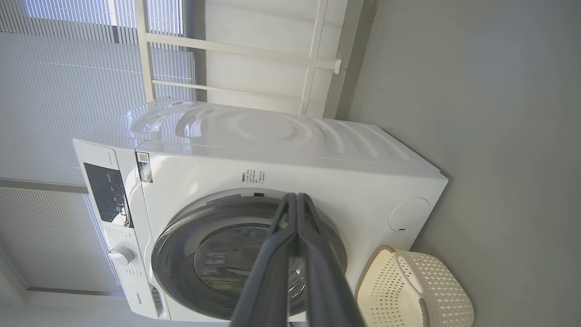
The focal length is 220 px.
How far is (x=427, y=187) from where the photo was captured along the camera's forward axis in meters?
0.500

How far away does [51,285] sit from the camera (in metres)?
1.436

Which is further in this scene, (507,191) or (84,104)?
(84,104)

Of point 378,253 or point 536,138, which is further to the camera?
point 378,253

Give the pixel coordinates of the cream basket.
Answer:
[413,290]

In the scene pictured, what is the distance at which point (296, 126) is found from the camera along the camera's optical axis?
62.9 centimetres

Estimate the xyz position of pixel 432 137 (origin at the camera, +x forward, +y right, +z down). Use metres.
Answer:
(0.593, 0.381, -0.067)

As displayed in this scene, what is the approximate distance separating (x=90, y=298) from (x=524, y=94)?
2.378m

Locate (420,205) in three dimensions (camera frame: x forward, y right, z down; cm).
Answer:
(52.3, 30.6, 10.1)

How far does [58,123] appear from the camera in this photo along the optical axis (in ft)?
3.427

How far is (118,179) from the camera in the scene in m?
0.434

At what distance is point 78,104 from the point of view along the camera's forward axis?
3.354ft

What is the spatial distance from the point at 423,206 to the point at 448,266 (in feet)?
0.468

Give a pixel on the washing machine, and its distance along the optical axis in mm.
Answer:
(290, 168), 441 mm

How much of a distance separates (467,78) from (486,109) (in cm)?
10.0

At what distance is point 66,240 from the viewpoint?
1.312 metres

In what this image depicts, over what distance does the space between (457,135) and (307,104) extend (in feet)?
2.328

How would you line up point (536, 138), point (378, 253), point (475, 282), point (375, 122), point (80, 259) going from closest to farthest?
1. point (536, 138)
2. point (475, 282)
3. point (378, 253)
4. point (375, 122)
5. point (80, 259)

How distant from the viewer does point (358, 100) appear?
1104 millimetres
